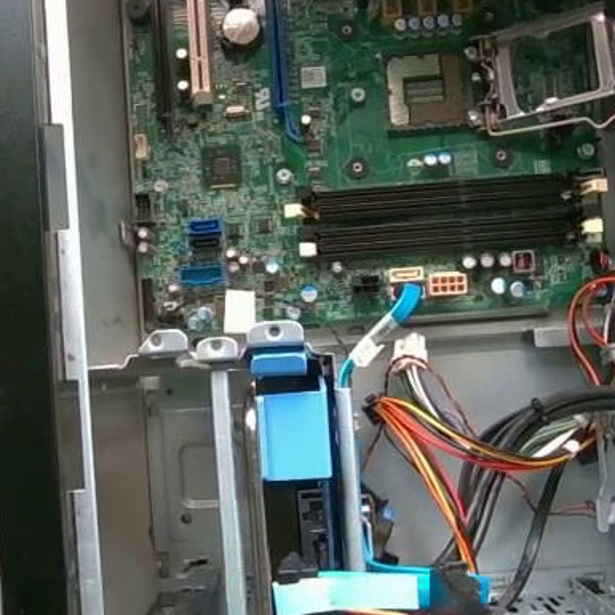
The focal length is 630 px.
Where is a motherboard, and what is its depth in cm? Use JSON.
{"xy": [334, 150], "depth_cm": 33.6}
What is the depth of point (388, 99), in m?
0.34
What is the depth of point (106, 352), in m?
0.29
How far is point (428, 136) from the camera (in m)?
0.33
